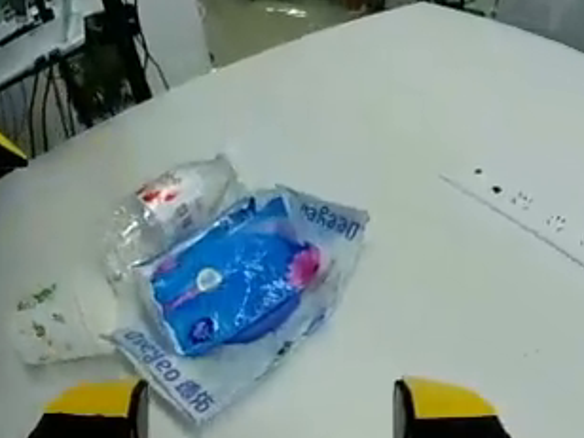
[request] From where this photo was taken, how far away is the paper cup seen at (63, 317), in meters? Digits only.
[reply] 0.245
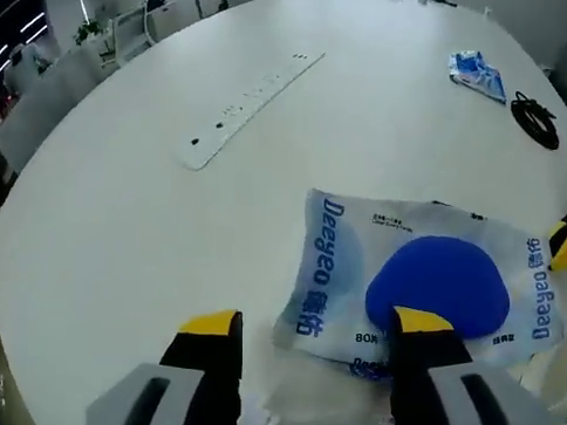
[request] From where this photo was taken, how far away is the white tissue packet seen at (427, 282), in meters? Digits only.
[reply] 0.133
